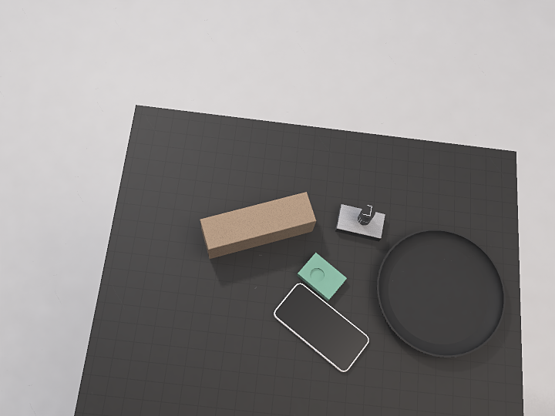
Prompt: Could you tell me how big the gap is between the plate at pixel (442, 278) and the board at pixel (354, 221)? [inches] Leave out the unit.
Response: 1

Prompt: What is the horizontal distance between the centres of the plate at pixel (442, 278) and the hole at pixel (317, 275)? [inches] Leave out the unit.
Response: 8

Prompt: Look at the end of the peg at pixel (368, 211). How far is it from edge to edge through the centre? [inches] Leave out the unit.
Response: 1

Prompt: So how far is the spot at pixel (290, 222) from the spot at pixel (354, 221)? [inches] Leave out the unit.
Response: 5

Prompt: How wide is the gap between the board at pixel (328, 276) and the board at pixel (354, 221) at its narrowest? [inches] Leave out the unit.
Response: 2

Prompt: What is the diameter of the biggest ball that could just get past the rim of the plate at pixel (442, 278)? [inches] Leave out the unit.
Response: 9

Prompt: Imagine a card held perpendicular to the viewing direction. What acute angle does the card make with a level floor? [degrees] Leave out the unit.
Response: 20

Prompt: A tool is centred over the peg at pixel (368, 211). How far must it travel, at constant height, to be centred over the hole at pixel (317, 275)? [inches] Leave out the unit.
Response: 5

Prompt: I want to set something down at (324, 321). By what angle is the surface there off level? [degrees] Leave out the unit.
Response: 0

